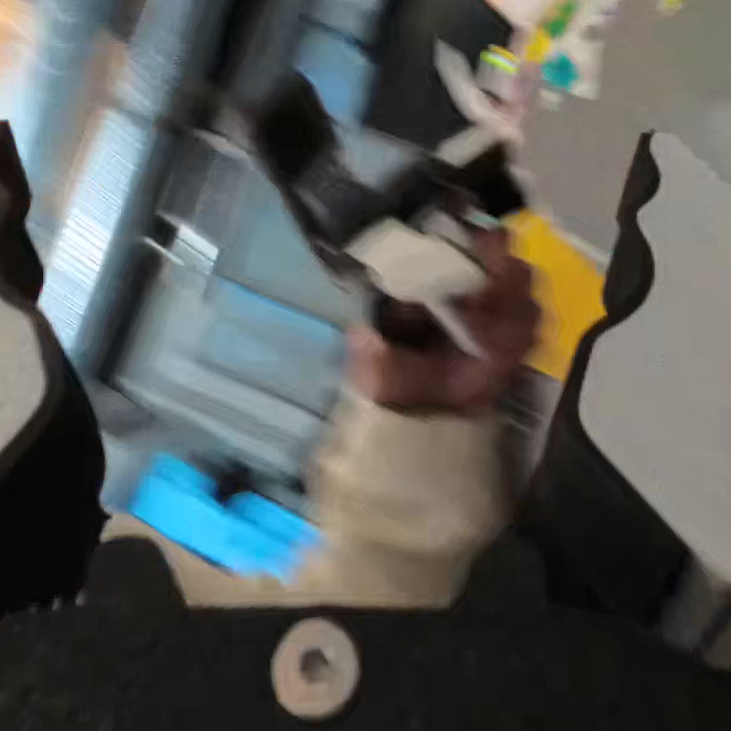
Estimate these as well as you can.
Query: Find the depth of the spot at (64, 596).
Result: 33.1 centimeters
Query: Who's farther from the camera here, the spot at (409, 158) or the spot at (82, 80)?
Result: the spot at (409, 158)
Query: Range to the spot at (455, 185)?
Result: 35.5 centimeters
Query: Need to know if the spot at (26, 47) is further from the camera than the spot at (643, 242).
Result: yes
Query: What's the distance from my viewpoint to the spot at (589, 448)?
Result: 7.4 centimeters
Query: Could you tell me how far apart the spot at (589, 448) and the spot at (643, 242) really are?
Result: 3.4 centimeters
